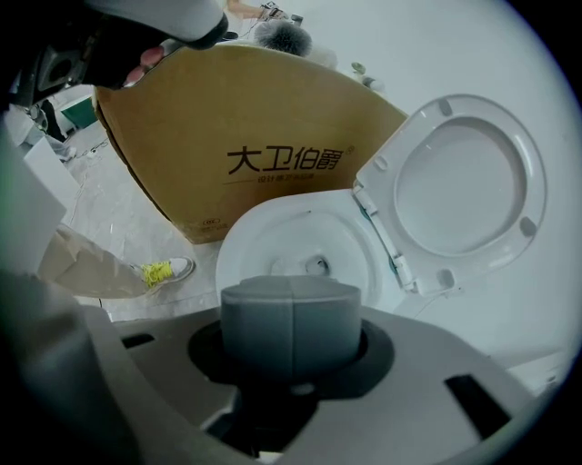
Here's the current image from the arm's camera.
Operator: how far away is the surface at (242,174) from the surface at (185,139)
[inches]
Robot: 6.2in.
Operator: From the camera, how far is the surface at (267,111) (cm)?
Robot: 21.1cm.
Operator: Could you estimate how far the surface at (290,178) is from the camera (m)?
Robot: 0.407m.
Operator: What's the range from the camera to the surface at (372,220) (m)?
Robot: 0.335m.
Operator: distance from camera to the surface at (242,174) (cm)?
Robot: 32.9cm.
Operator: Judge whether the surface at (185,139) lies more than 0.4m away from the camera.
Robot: No.
